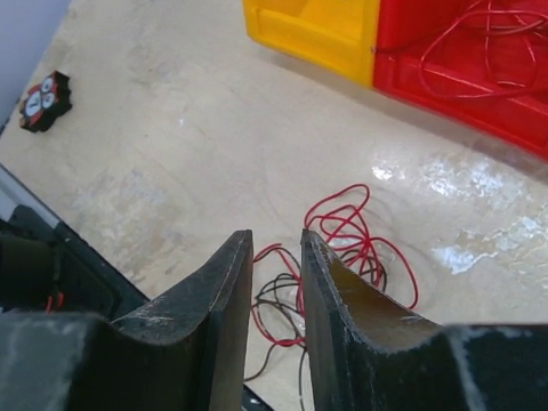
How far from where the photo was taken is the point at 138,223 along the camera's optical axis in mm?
400

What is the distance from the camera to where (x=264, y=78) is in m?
0.366

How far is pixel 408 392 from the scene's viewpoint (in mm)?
46

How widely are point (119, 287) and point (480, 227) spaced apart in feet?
0.953

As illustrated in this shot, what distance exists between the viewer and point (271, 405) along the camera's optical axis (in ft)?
0.975

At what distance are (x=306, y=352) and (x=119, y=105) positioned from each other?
1.020ft

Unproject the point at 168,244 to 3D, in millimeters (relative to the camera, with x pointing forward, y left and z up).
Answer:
(376, 88, -33)

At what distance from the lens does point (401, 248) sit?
0.278m

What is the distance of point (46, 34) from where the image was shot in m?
0.610

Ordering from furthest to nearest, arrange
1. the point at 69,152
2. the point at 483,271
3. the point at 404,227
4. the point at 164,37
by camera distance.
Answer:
the point at 69,152
the point at 164,37
the point at 404,227
the point at 483,271

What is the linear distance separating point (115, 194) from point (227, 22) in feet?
0.627

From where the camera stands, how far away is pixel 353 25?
33.1cm

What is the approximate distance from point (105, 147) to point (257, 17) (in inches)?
8.51

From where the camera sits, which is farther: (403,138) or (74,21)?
(74,21)

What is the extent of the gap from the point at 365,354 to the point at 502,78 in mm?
265

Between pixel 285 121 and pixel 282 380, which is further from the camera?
pixel 285 121

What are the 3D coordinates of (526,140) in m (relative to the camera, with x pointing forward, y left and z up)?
(0.224, -0.128, 0.033)

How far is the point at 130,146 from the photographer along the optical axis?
16.97 inches

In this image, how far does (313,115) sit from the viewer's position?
333mm

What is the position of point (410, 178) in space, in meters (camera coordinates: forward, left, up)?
(0.285, -0.087, 0.017)

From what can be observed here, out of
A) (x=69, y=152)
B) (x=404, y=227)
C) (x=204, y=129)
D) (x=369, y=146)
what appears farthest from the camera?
(x=69, y=152)

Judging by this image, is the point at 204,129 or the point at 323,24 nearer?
the point at 323,24

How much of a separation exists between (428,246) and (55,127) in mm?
429
